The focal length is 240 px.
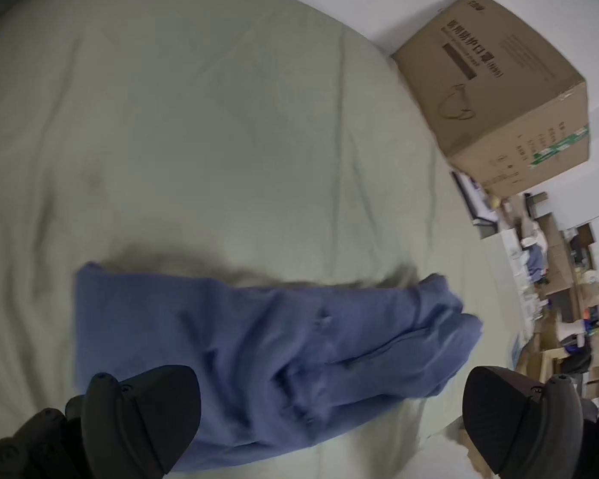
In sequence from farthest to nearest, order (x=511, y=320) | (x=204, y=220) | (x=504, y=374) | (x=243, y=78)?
1. (x=511, y=320)
2. (x=243, y=78)
3. (x=204, y=220)
4. (x=504, y=374)

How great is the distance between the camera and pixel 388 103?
518mm

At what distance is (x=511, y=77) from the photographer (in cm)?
39.0

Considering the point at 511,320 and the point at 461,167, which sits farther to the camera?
the point at 461,167

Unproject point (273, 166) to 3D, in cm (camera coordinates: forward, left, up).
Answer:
(27.2, 3.1, 8.3)

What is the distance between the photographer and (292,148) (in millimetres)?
296

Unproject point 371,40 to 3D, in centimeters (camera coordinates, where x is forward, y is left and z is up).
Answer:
(75.5, -25.9, 82.4)

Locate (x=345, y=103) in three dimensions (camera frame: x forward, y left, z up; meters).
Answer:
(0.406, -0.078, 0.257)

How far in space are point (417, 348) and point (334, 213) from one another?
18.2cm

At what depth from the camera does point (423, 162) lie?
0.490 m

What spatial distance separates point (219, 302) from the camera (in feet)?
0.545

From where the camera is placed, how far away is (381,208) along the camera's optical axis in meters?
0.343

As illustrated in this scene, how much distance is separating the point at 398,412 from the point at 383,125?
0.504m

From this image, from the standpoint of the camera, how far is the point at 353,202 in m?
0.315

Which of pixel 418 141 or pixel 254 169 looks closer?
pixel 254 169

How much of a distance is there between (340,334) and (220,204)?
0.166m

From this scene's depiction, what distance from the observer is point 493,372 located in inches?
2.14

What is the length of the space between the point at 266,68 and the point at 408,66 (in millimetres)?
732

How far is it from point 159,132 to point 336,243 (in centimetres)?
23.2

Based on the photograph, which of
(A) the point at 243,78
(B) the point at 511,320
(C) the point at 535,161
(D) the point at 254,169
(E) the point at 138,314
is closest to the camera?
(E) the point at 138,314

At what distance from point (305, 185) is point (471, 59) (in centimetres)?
75.6

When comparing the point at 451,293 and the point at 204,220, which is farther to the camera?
the point at 451,293

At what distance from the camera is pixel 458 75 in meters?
0.548
